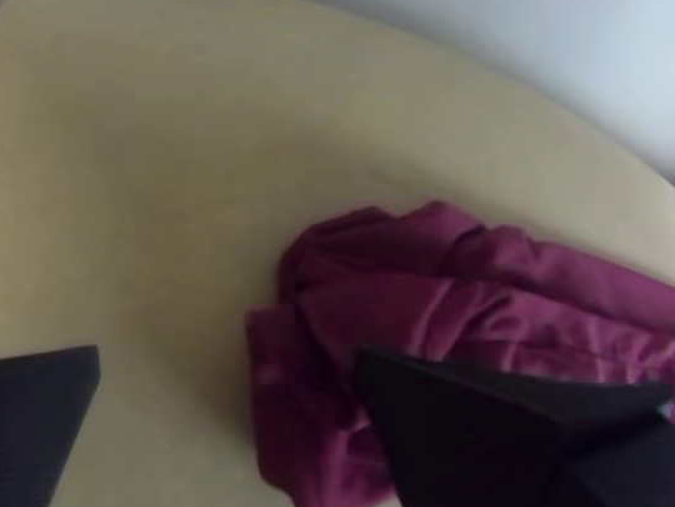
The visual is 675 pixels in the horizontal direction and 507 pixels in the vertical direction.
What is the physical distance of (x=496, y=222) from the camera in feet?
0.837

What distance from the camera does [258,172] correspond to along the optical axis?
21.8cm

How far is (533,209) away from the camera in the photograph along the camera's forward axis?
271mm

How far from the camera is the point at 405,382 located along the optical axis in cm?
8.5

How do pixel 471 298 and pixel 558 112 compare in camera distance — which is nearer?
pixel 471 298

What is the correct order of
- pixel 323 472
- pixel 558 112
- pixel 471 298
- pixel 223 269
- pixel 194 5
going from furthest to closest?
pixel 558 112 > pixel 194 5 > pixel 223 269 > pixel 471 298 > pixel 323 472

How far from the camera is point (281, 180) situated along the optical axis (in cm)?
22.0

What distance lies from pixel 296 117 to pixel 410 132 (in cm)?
7.2

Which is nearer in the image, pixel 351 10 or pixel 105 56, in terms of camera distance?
pixel 105 56

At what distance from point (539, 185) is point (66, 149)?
30.0cm

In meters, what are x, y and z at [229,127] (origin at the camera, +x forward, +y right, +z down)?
(0.222, -0.057, -0.069)

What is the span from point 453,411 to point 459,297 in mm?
100

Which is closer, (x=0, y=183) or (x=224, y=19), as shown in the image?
(x=0, y=183)

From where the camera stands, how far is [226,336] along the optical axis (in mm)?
184

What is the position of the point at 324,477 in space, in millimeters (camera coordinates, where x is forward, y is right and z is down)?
(139, -1, 79)

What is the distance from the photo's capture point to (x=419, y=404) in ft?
0.266

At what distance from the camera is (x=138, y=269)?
0.181m

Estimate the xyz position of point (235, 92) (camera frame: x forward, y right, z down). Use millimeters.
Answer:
(233, -56, -94)

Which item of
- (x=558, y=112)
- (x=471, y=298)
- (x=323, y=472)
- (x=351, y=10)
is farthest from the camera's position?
(x=351, y=10)

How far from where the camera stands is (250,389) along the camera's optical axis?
17.9 cm

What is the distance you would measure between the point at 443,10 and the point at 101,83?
0.336m

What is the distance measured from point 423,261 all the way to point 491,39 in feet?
1.105

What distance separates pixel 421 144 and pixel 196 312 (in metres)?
0.166
